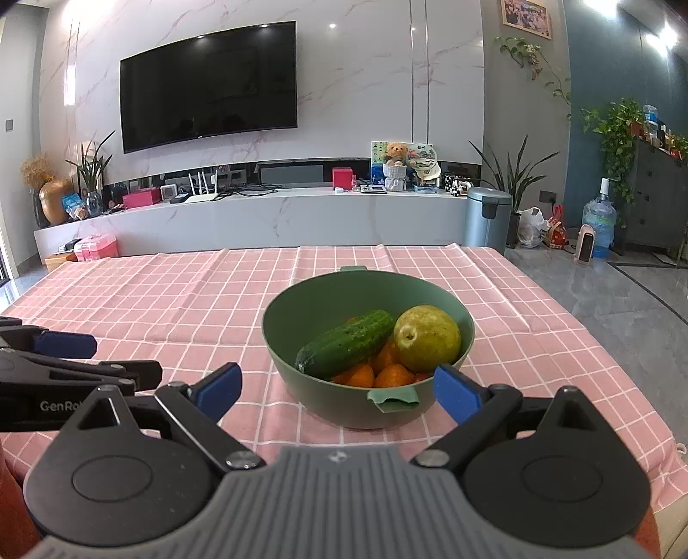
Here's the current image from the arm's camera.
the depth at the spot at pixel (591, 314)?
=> About 117.0 cm.
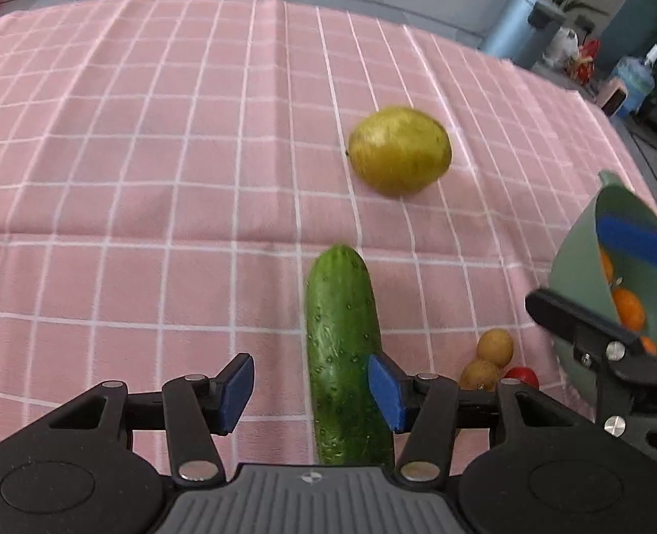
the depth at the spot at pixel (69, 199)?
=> About 20.6 cm.
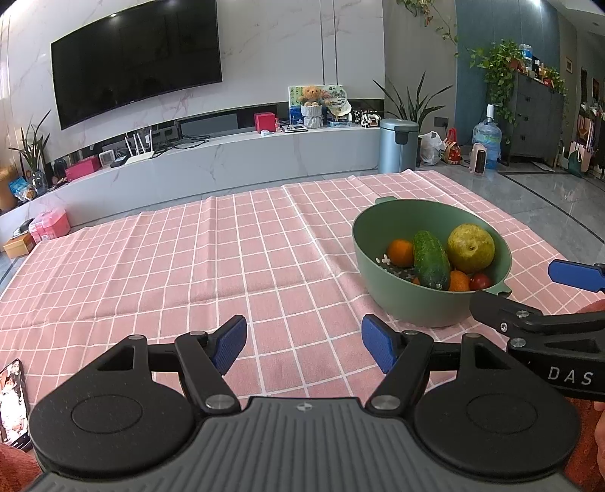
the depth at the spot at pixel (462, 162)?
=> About 212.5 cm.
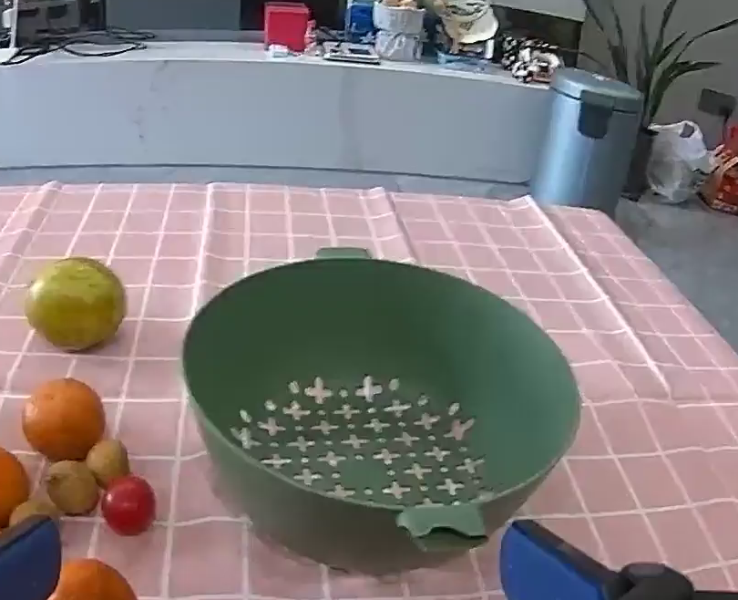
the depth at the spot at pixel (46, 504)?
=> About 30.4 cm.
